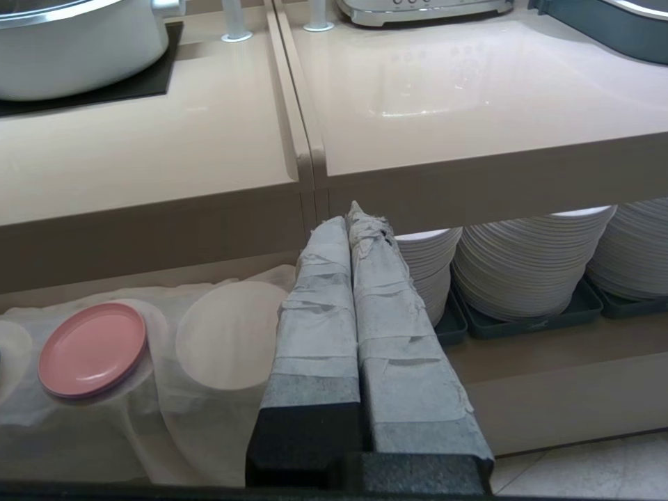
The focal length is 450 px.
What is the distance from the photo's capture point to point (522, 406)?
0.934 meters

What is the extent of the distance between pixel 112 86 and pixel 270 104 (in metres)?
0.272

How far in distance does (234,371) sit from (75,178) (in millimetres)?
427

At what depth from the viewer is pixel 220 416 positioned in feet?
2.495

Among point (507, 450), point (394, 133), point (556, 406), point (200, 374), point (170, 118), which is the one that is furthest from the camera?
point (507, 450)

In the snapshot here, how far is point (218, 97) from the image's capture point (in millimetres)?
608

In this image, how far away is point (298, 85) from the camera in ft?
1.831

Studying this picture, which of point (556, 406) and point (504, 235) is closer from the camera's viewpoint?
point (504, 235)

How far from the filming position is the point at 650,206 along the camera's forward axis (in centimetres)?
78.4

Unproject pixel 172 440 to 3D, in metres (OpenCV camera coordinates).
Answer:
(-0.286, 0.335, 0.764)

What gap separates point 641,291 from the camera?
0.894 m

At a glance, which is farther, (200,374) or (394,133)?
(200,374)

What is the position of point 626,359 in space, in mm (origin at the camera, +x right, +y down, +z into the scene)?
(553, 207, 866)

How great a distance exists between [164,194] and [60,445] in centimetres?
57.1

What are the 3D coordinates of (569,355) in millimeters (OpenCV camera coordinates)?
(448, 201, 870)

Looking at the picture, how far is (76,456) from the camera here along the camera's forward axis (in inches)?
29.15

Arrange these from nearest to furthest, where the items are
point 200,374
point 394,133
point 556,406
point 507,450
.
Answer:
point 394,133 < point 200,374 < point 556,406 < point 507,450

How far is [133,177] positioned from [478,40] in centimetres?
56.7

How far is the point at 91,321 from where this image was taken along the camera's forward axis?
83.7 centimetres

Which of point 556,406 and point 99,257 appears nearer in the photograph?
point 99,257

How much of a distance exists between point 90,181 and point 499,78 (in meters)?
0.524

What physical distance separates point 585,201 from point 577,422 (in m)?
0.720

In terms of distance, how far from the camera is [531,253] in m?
0.774
